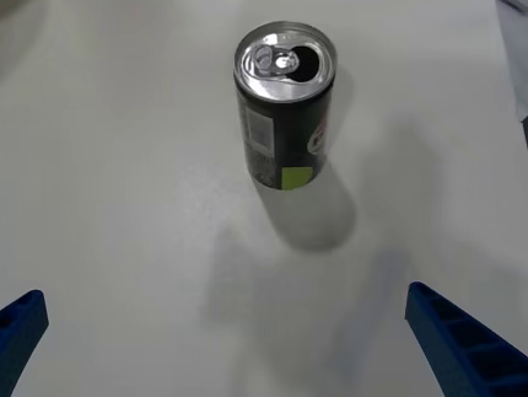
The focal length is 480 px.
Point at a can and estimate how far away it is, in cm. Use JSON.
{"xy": [283, 84], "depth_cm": 23.7}
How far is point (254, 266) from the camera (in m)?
0.301
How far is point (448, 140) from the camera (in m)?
0.329
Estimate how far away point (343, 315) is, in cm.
28.3
